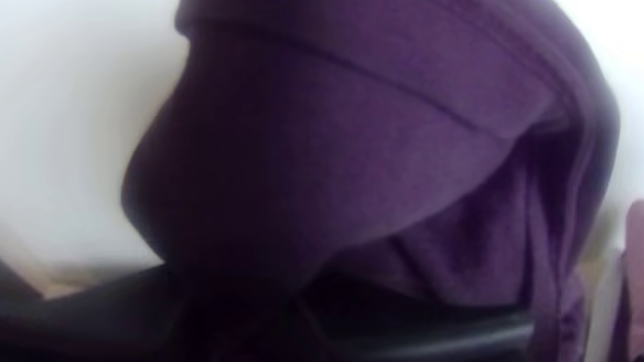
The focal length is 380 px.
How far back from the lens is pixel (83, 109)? 454 millimeters
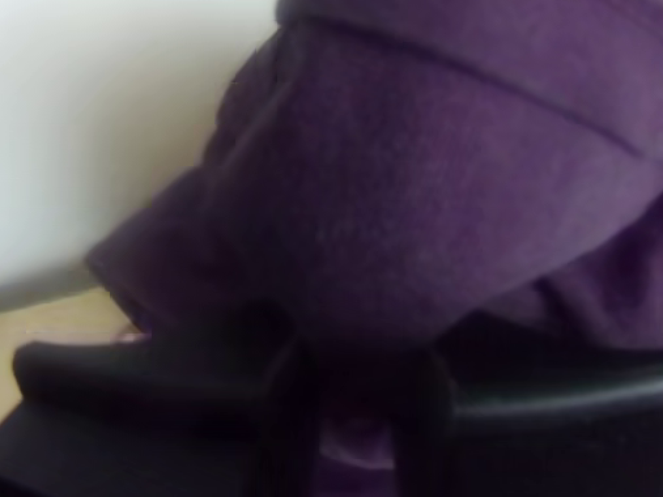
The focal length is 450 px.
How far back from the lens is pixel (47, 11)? 304 millimeters
